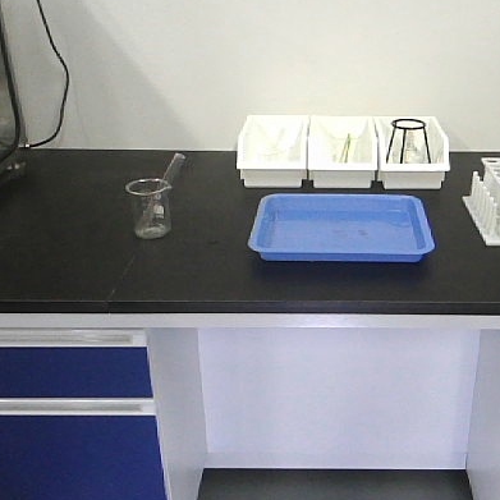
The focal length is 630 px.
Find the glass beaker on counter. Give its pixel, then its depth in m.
(151, 196), 1.201 m
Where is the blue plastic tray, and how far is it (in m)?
(287, 228), 1.239 m
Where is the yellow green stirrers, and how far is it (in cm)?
(345, 152), 156.4 cm
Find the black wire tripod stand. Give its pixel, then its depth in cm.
(406, 124), 156.2 cm
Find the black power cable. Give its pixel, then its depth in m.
(60, 46), 1.580 m
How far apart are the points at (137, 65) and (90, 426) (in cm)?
90.0
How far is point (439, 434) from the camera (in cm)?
160.1
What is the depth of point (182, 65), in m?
1.582
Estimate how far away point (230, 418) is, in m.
1.575
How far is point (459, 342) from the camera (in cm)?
146.5
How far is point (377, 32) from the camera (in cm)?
154.2
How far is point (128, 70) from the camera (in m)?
1.602
